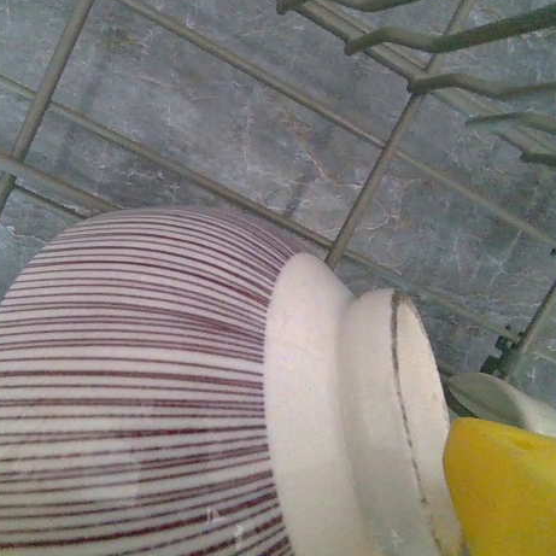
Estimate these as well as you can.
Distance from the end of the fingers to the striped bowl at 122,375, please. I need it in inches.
1.3 inches

